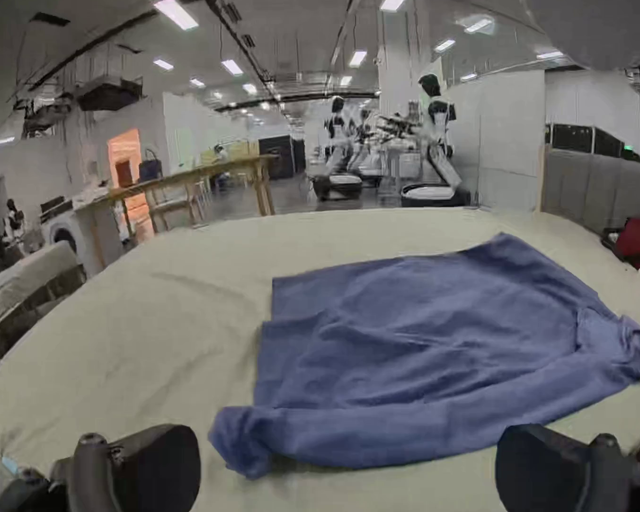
Operator: If you stretched a string from pixel (566, 425) straight to pixel (302, 219), how long would it be (centimeters)?
Robot: 98.3 cm
Operator: Is pixel (162, 278) in front of pixel (302, 219), as seen from the camera?
Robot: yes
Operator: Say the depth of pixel (136, 278). In centimeters, please.
Robot: 66.9 cm
Operator: Pixel (566, 425) vs pixel (134, 374): is the first one nearer the camera?
Robot: yes
Operator: What's the camera depth reading for pixel (253, 330) (centimeters)?
Robot: 38.4 cm
Operator: what depth is pixel (478, 134) at
In centimeters, please.
Robot: 285.5 cm
